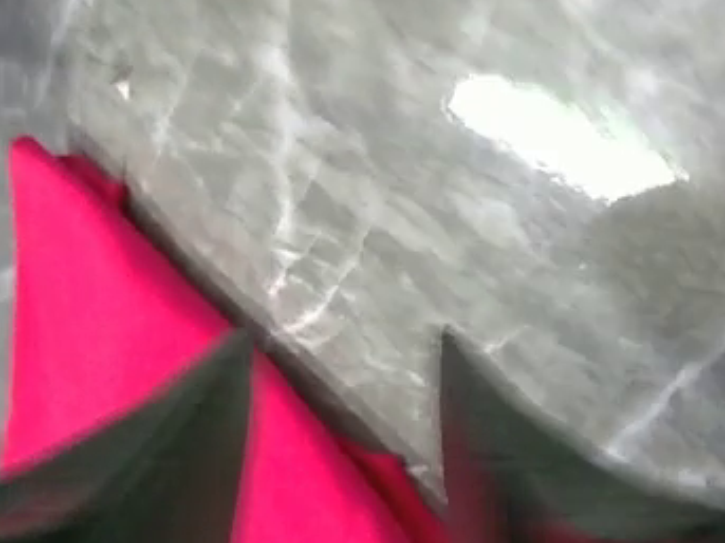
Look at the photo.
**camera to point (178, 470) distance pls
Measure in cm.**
9.2

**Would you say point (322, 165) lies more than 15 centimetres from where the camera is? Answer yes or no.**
Yes.

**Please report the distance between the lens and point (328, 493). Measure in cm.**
21.0

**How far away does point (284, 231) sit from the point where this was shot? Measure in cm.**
22.9

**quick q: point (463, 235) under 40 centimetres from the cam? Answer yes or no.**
Yes.

